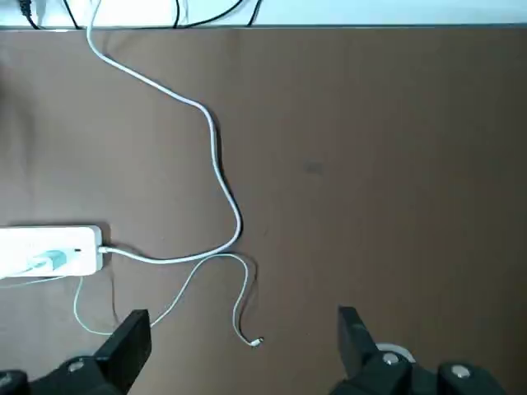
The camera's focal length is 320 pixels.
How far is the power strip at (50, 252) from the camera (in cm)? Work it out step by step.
Physical span ≈ 9.0 cm
Opposite edges: (50, 227), (51, 276)
Span in the image = √((51 − 50)² + (276 − 227)²) = 49 px
Distance = focal length × physical span / span in the image = 320 × 9.0 / 49 = 58.8 cm
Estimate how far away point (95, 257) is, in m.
0.569
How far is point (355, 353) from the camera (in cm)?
10.7
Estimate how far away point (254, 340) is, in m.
0.619
